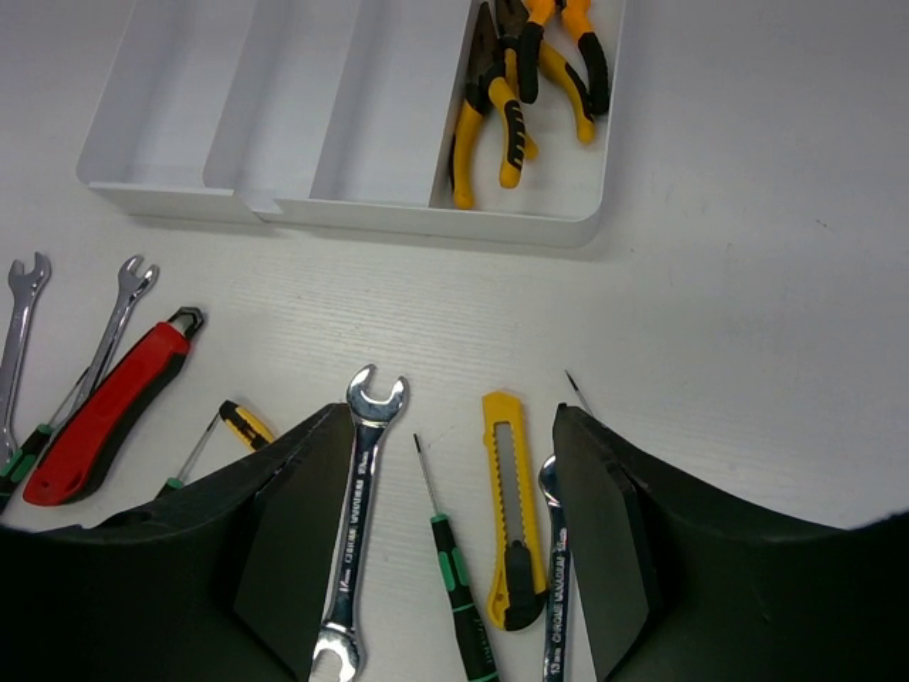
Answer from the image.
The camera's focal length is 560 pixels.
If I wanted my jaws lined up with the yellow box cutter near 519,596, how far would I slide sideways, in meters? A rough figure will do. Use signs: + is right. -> +0.04
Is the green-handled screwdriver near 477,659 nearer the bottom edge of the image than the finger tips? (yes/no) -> Yes.
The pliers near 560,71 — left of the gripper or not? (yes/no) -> No.
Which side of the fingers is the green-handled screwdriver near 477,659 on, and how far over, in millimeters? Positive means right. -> +15
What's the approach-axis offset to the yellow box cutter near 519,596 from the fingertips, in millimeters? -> 8
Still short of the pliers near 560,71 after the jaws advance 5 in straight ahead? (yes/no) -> Yes.
